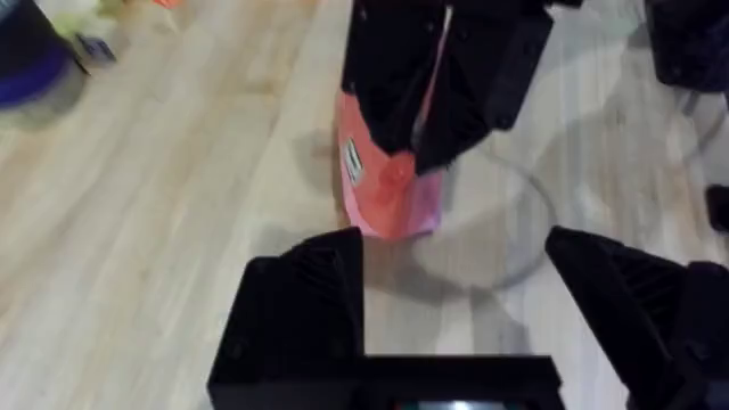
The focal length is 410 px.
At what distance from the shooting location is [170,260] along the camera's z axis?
1.109 ft

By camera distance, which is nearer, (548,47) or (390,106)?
(390,106)

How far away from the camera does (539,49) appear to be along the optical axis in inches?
7.18

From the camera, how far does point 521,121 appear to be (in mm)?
413

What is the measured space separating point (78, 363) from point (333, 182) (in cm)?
23.8

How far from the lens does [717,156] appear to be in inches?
15.80

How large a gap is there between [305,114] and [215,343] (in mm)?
225

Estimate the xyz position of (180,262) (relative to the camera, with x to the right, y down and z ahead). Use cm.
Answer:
(-14.7, 4.3, 33.7)

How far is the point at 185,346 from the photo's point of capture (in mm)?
308

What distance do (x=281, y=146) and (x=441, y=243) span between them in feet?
0.565

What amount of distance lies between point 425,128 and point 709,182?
33.1cm

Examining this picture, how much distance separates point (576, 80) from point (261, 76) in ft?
1.092

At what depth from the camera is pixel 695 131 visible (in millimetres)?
414

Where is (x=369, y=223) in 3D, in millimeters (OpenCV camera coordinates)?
(6, 11, 313)

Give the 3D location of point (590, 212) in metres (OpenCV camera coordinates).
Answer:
(0.204, 0.003, 0.370)

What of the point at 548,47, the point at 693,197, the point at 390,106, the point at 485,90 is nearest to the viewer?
the point at 485,90

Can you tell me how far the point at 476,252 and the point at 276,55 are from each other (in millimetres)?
292

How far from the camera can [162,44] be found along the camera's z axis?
1.471 ft

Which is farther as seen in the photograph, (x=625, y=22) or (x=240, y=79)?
(x=625, y=22)

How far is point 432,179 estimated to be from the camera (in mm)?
293

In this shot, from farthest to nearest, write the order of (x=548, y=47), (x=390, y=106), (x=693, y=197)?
(x=548, y=47)
(x=693, y=197)
(x=390, y=106)

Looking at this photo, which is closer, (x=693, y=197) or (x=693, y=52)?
(x=693, y=197)

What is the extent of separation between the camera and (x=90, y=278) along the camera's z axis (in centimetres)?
32.9
